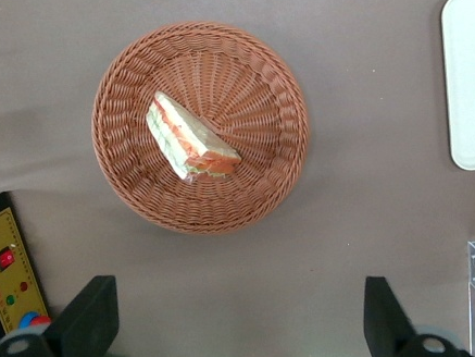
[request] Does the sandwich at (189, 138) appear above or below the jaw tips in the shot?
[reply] above
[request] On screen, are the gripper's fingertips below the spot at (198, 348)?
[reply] no
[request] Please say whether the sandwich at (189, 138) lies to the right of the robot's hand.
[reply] no
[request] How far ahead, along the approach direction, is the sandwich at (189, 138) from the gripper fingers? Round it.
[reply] 14 inches
